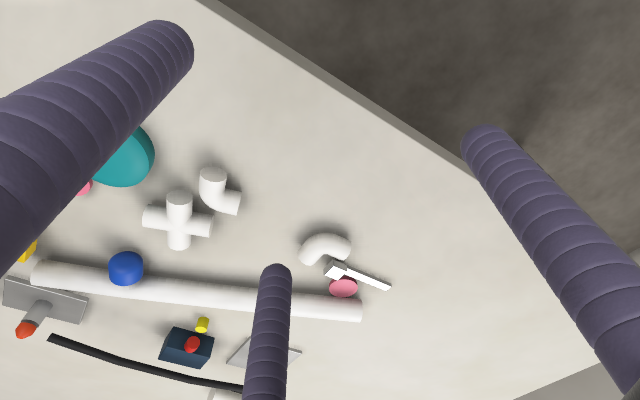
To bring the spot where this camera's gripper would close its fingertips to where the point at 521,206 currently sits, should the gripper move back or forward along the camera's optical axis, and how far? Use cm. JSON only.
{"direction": "back", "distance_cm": 4.8}

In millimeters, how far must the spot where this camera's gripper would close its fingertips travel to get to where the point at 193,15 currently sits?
286

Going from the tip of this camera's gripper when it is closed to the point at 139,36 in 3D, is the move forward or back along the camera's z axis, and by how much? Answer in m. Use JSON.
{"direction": "back", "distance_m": 0.058}

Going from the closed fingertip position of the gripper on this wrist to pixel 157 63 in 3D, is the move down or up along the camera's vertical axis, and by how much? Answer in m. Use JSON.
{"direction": "up", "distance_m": 0.019}

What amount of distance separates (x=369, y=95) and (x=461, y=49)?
311 mm

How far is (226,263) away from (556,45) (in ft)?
3.858

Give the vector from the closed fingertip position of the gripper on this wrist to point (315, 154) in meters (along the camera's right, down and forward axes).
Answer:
(-0.003, -0.046, 0.295)

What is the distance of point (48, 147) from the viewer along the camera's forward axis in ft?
0.156

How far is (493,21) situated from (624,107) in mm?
620

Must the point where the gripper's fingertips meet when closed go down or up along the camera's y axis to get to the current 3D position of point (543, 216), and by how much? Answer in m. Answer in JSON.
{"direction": "down", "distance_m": 0.018}

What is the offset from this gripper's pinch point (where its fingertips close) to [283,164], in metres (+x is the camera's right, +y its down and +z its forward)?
(-0.046, -0.034, 0.304)

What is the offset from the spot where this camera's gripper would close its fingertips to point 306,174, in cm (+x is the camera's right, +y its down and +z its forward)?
(-1.6, -2.1, 31.4)

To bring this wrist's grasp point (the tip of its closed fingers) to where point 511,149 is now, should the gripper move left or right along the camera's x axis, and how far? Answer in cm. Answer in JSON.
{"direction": "right", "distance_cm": 6.5}

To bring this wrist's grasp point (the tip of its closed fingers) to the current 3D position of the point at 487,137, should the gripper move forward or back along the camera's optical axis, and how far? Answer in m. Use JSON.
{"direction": "back", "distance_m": 0.025}

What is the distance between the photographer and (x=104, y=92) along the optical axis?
6.1cm

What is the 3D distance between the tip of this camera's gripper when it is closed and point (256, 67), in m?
0.270

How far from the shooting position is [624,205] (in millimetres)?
1456

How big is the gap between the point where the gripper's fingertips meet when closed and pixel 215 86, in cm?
28.8

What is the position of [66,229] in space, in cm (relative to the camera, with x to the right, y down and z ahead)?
(-38.9, 4.5, 50.8)

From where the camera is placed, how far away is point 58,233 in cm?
51.3
